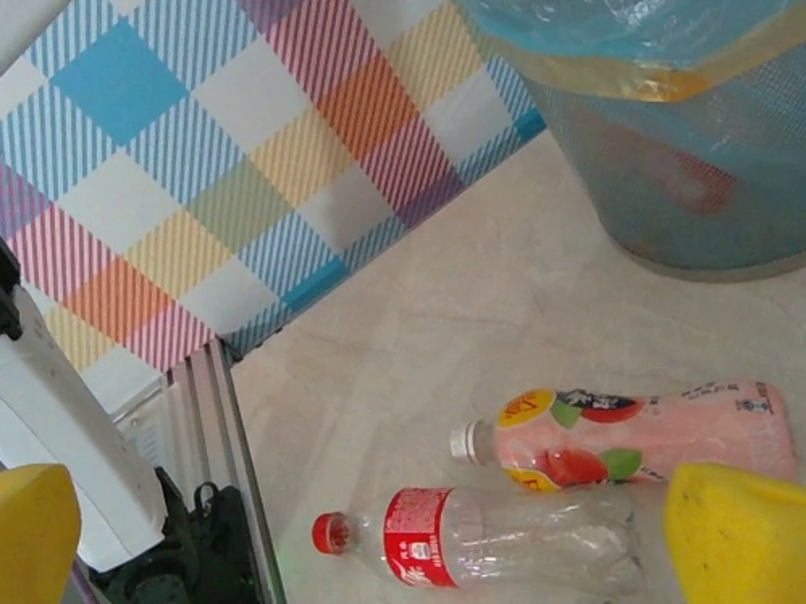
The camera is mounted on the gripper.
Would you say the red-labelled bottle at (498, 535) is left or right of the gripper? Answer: My answer: right.
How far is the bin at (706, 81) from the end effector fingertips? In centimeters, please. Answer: It measures 30.0 cm.
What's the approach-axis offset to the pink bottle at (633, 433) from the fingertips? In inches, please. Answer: Around 9.0 in to go.
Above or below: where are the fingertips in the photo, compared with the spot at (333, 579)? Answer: The fingertips appear above the spot at (333, 579) in the photo.
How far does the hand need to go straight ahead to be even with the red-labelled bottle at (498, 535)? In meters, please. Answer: 0.217 m ahead.
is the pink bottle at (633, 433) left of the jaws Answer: No.
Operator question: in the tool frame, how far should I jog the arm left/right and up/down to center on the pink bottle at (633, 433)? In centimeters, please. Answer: You'd move 16.2 cm right and 19.1 cm down.
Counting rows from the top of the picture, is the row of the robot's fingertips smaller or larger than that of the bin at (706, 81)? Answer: The row number is larger for the robot's fingertips.
